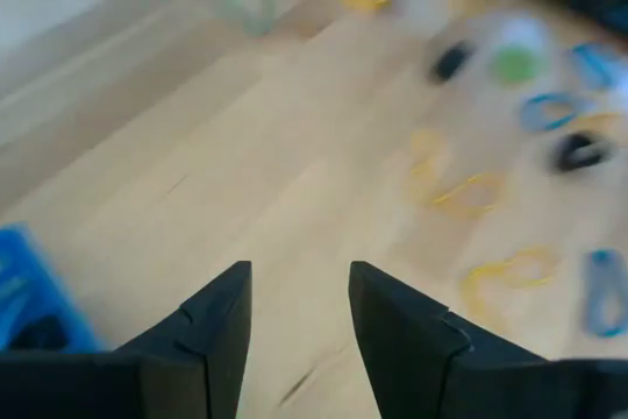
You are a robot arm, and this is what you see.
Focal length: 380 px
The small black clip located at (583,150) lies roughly 38.8 centimetres from the fingertips.
